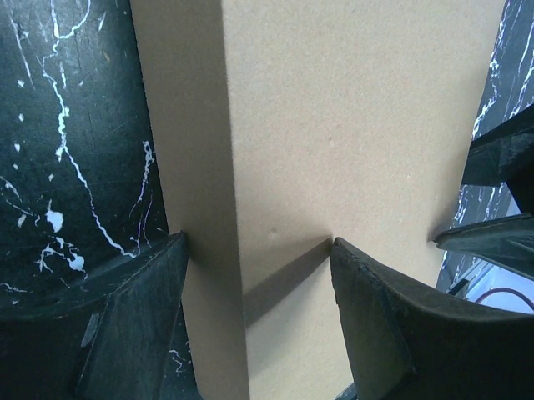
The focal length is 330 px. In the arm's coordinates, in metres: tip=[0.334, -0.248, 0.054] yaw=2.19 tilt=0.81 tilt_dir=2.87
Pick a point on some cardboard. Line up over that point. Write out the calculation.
Cardboard: at (312, 121)
Going straight down, the gripper lands at: (257, 243)
Offset right in the picture ~ 0.004 m
Offset up in the picture ~ 0.057 m
Picture right, in the arm's axes = (cos(yaw), sin(yaw)) = (cos(2.19), sin(2.19)) = (-0.580, 0.814)
Picture up, in the arm's axes = (-sin(yaw), cos(yaw)) = (-0.814, -0.580)
Move = offset right * picture right + offset up * picture up = 0.004 * (-0.580, 0.814) + 0.057 * (-0.814, -0.580) = (-0.049, -0.030) m
Goal = tip + move = (0.334, -0.248) + (-0.049, -0.030) = (0.285, -0.278) m
Distance to move = sqrt((-0.049)**2 + (-0.030)**2) = 0.057 m
Lined up before the move (within 0.02 m)? 0.057 >= 0.02, so no
